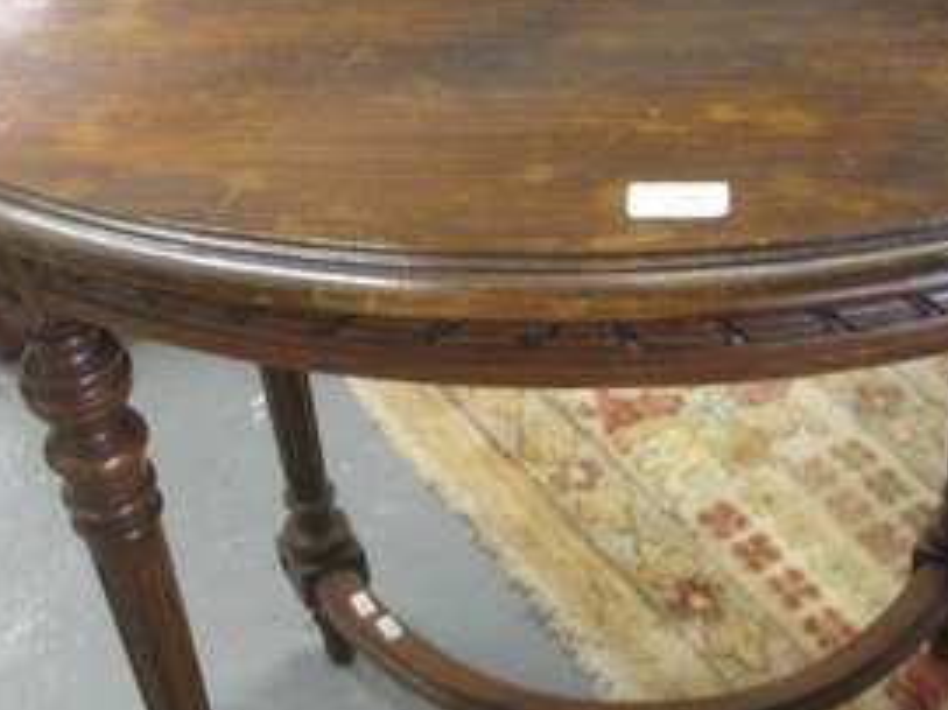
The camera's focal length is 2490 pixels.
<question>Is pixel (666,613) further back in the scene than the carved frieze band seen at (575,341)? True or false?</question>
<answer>true</answer>
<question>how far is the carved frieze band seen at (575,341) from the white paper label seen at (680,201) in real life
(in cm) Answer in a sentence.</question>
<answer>The actual distance between the white paper label seen at (680,201) and the carved frieze band seen at (575,341) is close to 8.6 cm.</answer>
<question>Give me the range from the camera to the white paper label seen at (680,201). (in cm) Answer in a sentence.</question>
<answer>The white paper label seen at (680,201) has a depth from the camera of 121.6 cm.</answer>
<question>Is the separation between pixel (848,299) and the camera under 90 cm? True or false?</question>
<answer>false</answer>
